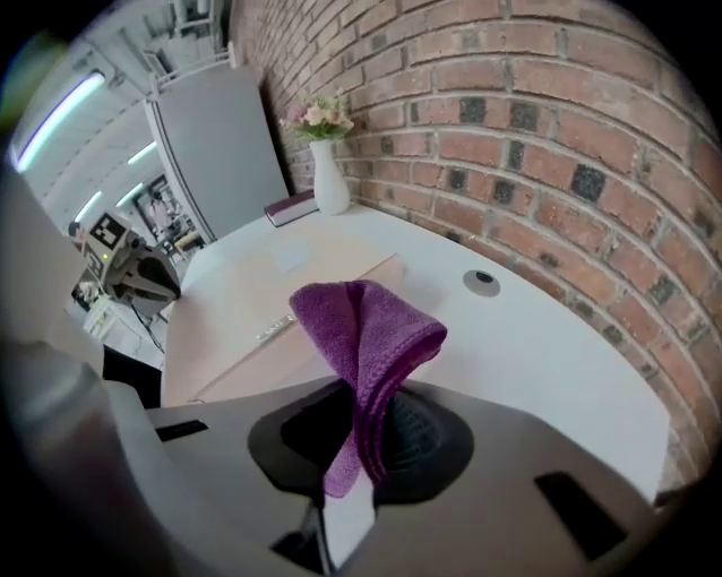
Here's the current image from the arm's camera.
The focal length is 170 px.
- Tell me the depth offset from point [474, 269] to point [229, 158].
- 15.1 in
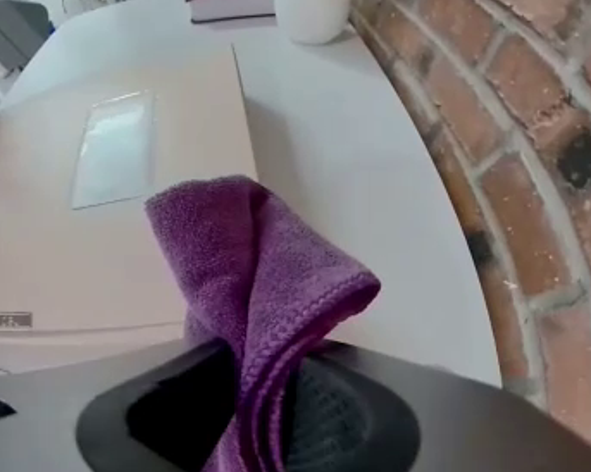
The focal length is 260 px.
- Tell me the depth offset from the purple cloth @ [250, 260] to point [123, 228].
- 0.9 in
